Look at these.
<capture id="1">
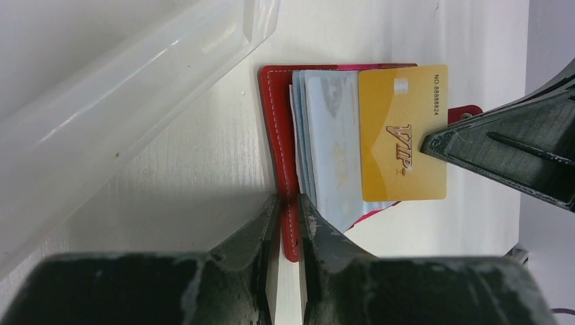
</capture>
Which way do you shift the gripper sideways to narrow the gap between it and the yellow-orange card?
right
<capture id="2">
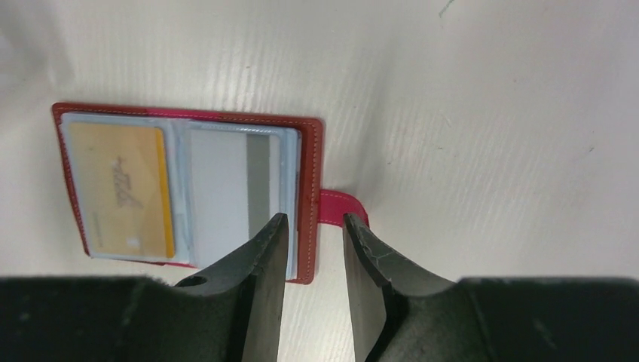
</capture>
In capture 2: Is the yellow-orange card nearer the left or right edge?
left
